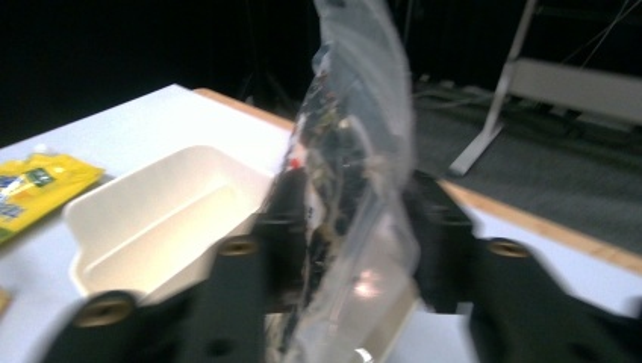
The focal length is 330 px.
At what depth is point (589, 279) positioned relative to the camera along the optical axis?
0.285 metres

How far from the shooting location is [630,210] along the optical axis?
1.220 meters

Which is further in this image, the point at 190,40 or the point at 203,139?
the point at 190,40

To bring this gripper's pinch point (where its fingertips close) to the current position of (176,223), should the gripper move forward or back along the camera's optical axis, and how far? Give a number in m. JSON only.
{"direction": "forward", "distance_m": 0.161}

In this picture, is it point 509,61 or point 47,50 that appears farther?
point 509,61

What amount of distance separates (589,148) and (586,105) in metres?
0.343

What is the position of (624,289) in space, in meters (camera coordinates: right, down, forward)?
(0.256, 0.092, 0.276)

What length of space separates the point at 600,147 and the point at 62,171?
1.997 meters

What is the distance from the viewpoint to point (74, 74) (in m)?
1.050

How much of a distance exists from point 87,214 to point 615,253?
46.6 cm

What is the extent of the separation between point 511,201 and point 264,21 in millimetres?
1268

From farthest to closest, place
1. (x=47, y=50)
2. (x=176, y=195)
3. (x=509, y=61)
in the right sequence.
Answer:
1. (x=509, y=61)
2. (x=47, y=50)
3. (x=176, y=195)

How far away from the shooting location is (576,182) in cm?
134.8

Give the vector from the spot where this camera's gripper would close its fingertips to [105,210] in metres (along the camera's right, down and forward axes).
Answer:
(-0.178, 0.017, 0.144)

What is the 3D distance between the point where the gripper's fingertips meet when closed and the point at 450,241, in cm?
4.4

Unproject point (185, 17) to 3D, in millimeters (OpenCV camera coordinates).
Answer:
(-526, -639, 1275)

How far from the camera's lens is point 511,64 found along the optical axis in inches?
53.87

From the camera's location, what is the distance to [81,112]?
109.9cm

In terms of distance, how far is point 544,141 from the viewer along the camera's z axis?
5.196 ft

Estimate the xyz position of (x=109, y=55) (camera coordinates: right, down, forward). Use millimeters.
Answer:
(-717, -428, 1111)

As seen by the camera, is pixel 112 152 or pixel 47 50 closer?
pixel 112 152

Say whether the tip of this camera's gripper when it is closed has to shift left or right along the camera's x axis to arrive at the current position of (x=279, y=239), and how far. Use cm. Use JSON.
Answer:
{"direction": "left", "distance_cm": 1.9}

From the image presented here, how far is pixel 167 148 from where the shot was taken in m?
0.459

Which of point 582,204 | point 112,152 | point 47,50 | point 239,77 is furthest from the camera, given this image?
point 239,77

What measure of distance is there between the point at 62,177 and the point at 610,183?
177.4 centimetres

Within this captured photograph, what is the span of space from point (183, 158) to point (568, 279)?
0.356 m

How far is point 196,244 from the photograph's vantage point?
297 mm
